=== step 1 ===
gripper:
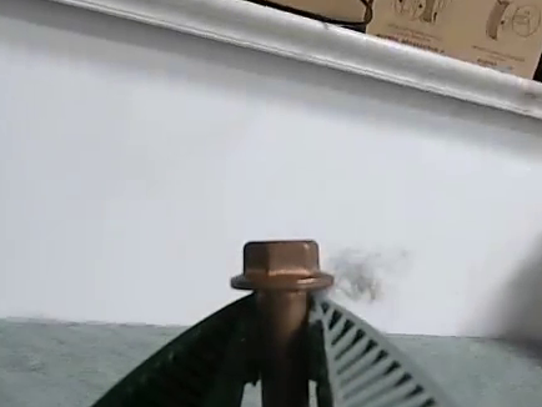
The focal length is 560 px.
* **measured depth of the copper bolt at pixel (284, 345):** 10.8 centimetres.
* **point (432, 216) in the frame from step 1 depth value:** 54.3 centimetres.
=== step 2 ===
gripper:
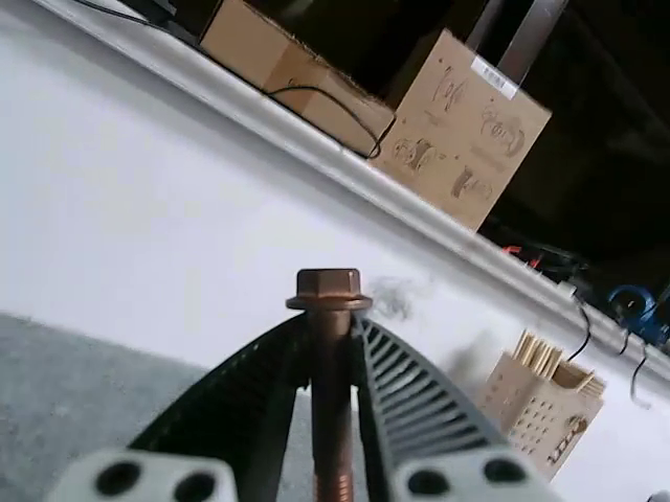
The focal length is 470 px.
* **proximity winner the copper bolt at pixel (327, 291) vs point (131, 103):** The copper bolt at pixel (327, 291).
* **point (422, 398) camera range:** 9.3 centimetres.
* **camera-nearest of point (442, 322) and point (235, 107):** Point (235, 107).
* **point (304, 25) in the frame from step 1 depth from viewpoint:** 41.8 centimetres.
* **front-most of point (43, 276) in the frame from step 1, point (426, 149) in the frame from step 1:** Point (43, 276) in the frame from step 1.
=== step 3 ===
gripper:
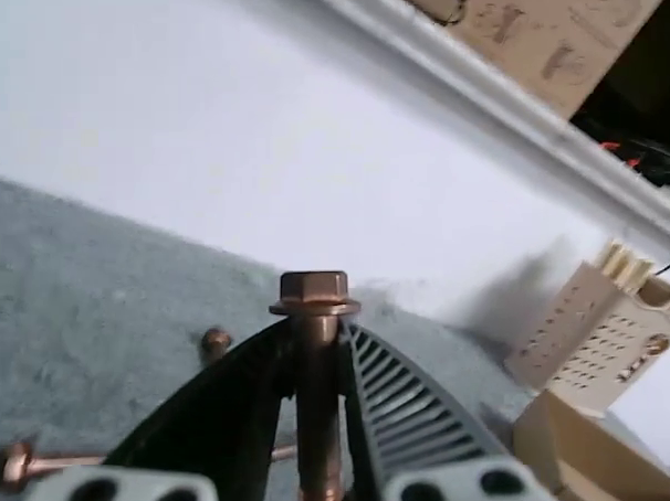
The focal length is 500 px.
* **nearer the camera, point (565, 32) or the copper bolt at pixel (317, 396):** The copper bolt at pixel (317, 396).
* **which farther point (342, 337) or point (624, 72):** Point (624, 72).
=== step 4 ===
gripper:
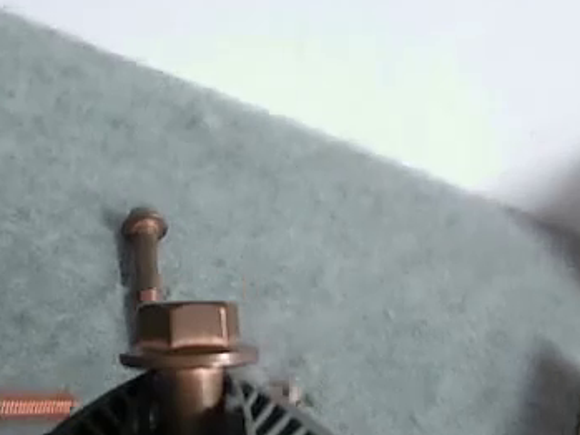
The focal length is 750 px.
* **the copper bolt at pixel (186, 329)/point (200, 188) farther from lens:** Point (200, 188).
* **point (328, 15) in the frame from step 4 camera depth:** 46.9 centimetres.
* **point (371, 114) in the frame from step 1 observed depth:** 49.4 centimetres.
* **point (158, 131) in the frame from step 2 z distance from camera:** 41.2 centimetres.
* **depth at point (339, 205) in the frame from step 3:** 50.2 centimetres.
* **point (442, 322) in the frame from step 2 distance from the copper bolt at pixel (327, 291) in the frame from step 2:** 52.9 centimetres.
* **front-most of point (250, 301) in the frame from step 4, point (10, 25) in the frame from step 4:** Point (250, 301) in the frame from step 4.
